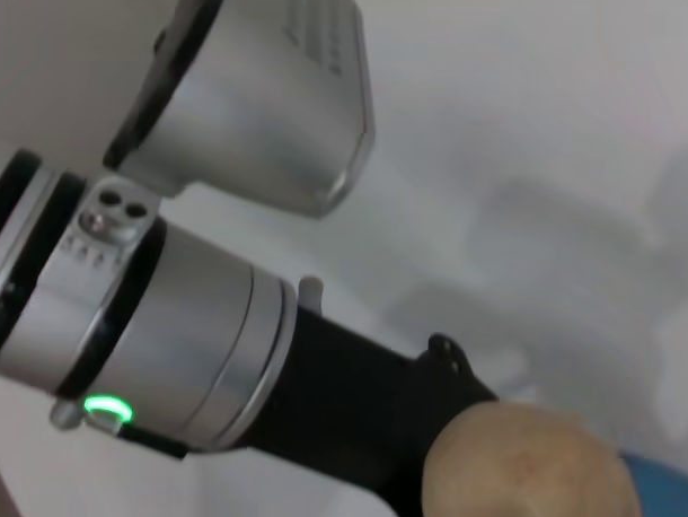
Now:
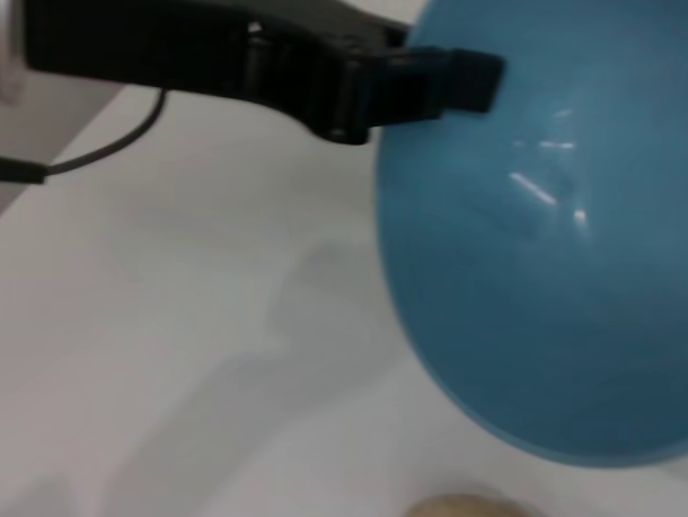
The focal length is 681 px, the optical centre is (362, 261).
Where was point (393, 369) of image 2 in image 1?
[503, 311]
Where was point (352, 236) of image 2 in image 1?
[453, 187]
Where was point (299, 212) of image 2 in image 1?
[400, 163]
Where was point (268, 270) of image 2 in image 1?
[379, 218]
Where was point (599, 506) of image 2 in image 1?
[687, 425]
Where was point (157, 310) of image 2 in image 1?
[281, 254]
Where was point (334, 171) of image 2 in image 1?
[429, 121]
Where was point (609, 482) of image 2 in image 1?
out of view
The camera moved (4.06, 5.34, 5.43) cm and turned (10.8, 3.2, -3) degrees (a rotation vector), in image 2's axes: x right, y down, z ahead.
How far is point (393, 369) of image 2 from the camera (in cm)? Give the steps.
Match in image 1: (503, 311)
Lens distortion: small
Without the rotation = (503, 311) rotated by (-10.8, -3.2, 3) degrees = (461, 449)
Parallax in y = 449 - 369 = 80 px
Pixels from centre = 449 - 261 = 188 px
Depth = (focal length * move down - pixels from centre * move ahead) / parallax = (681 * 5.34 - 188 * 5.43) / 80 = (3636.54 - 1020.84) / 80 = 2615.7 / 80 = 32.7 cm
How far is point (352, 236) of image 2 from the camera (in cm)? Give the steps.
Match in image 1: (453, 187)
Lens distortion: small
Without the rotation = (453, 187) rotated by (-10.8, -3.2, 3) degrees = (415, 320)
Parallax in y = 320 - 236 = 84 px
Pixels from centre = 320 - 261 = 59 px
Depth = (focal length * move down - pixels from centre * move ahead) / parallax = (681 * 5.34 - 59 * 5.43) / 84 = (3636.54 - 320.37) / 84 = 3316.17 / 84 = 39.5 cm
